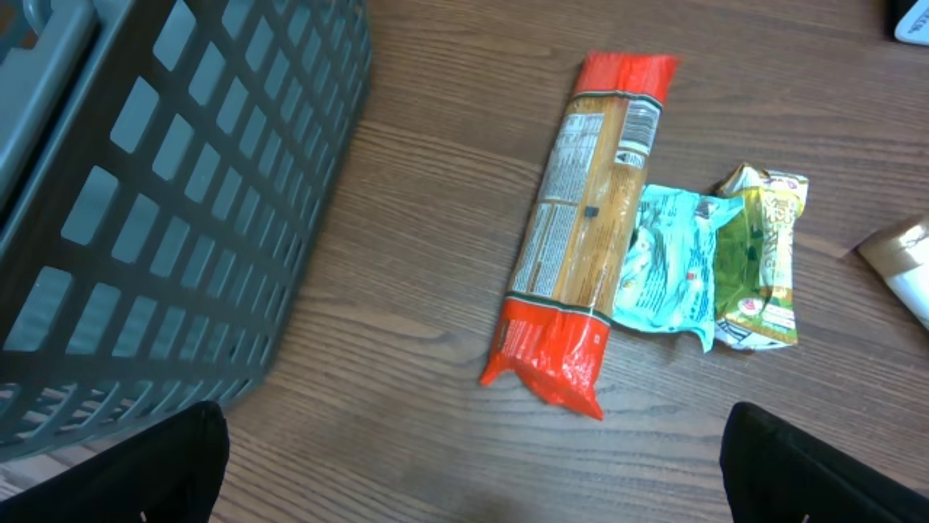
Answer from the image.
Please estimate how far the teal packet @ (x=662, y=302) lies ahead of the gripper tips along its pointing axis. Answer in mm.
219 millimetres

is the gripper right of the green packet @ (x=756, y=321)
Reply YES or NO.
NO

Measure the sideways offset of the long orange-red package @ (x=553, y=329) from the jaws. Answer in mm.
60 millimetres right

Relative to where the hand is now, is the teal packet @ (x=662, y=302) left or right?
right

What is the depth value of the green packet @ (x=756, y=321) in mm?
313 millimetres

if the hand moves 400 millimetres straight ahead, does it still fall short of the long orange-red package
Reply YES or NO.
NO

